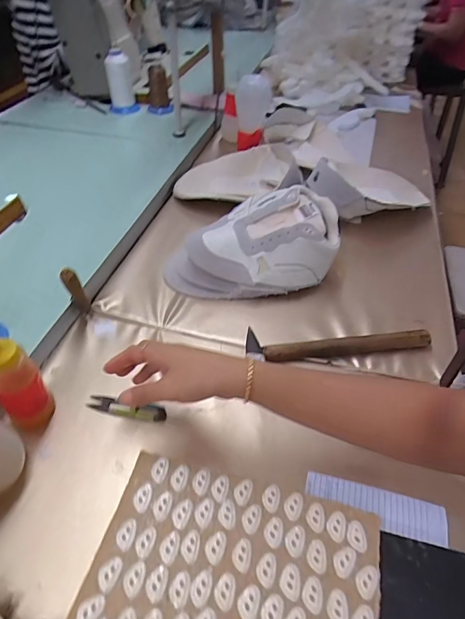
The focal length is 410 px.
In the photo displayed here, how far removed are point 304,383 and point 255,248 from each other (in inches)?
11.09

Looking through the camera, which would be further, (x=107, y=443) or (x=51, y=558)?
(x=107, y=443)

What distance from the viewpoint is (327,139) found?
39.55 inches

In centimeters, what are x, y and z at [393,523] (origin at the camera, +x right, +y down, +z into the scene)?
(16.3, 21.6, 41.8)

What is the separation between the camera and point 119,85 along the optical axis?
1016 millimetres

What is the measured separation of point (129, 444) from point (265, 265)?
1.029ft

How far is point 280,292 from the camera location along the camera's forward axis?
0.63 m

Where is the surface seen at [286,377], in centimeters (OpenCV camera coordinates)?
(5.0, 6.4, 38.8)

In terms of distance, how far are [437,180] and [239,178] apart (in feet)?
5.64

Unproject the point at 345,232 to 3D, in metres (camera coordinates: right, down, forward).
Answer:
(0.199, -0.136, 0.731)

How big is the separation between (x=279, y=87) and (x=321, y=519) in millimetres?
1211

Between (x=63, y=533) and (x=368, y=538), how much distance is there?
291mm

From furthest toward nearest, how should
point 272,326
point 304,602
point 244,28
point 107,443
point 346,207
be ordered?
point 244,28 > point 346,207 > point 272,326 > point 107,443 > point 304,602

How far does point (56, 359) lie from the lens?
1.780 ft

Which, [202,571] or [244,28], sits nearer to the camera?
[202,571]

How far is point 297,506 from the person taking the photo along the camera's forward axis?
398 mm

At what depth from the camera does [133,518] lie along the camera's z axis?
15.32 inches

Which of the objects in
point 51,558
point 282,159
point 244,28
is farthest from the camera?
point 244,28

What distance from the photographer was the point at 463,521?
1.397ft

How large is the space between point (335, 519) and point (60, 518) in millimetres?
270

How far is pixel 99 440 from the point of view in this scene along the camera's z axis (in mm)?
471

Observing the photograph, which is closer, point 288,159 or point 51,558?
point 51,558

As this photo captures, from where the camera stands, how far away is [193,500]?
40.0 centimetres
